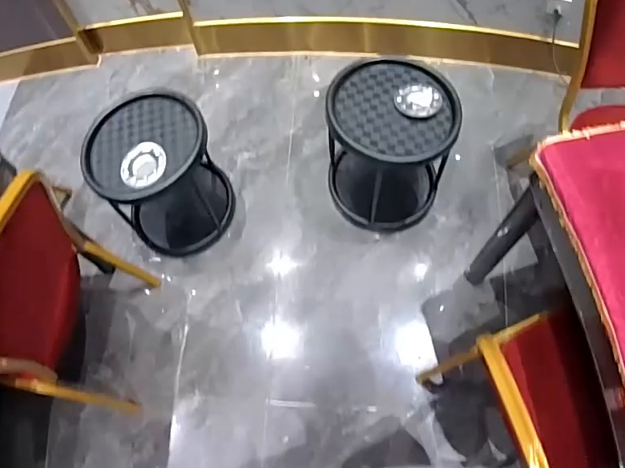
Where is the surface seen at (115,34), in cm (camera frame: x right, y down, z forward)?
(-82.7, -88.6, 188.9)

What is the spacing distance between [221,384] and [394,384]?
516 mm

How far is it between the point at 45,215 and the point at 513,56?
1732 millimetres

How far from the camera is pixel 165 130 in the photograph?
4.239 ft

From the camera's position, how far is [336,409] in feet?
4.522

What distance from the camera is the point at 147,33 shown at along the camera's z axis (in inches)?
74.65

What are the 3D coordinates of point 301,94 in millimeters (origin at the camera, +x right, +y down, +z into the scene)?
(-38, -522, 1797)

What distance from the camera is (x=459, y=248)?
5.141ft

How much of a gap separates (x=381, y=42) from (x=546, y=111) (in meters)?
0.720

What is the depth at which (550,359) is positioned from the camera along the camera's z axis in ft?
3.310

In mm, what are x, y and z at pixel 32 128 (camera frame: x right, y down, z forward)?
(-1166, -474, 1814)

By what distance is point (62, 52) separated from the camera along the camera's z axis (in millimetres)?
1934

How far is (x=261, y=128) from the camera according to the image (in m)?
1.747

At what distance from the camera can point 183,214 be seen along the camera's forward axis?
5.265 feet

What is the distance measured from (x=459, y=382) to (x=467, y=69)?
1145mm

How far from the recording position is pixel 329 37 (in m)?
1.934
